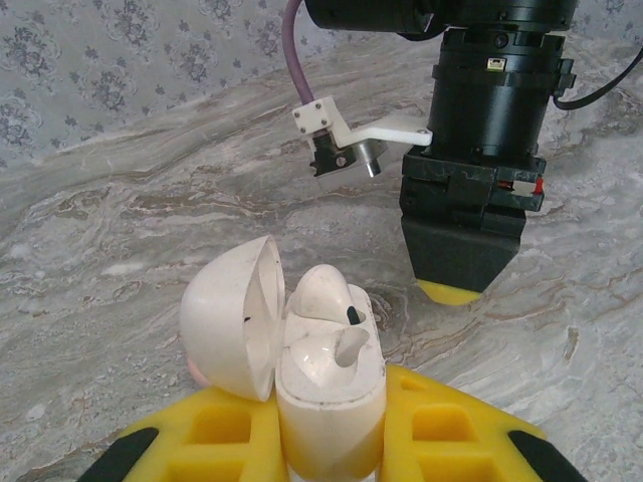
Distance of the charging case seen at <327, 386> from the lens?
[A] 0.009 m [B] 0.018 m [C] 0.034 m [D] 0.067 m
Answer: [D] 0.067 m
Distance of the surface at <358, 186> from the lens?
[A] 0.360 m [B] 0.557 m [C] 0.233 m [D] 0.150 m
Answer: [A] 0.360 m
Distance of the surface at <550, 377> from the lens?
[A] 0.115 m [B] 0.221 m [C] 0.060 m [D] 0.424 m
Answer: [B] 0.221 m
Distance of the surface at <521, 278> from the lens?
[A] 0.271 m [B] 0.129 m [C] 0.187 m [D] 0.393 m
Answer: [A] 0.271 m
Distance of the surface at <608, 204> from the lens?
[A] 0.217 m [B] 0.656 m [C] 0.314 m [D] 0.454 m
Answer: [C] 0.314 m
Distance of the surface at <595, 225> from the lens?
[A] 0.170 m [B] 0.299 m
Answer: [B] 0.299 m
